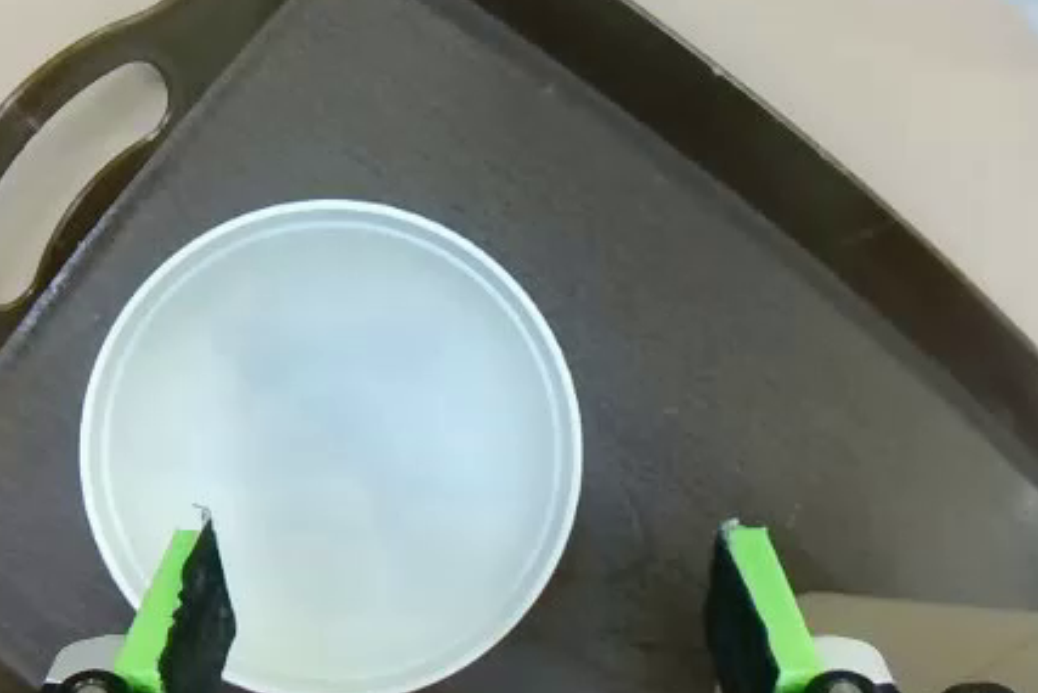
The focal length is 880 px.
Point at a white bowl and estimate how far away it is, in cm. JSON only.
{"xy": [329, 375], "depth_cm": 22.3}
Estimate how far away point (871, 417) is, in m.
0.266
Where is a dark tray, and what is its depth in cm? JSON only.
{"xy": [781, 363], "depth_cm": 26.5}
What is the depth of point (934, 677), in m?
0.147
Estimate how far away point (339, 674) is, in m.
0.184
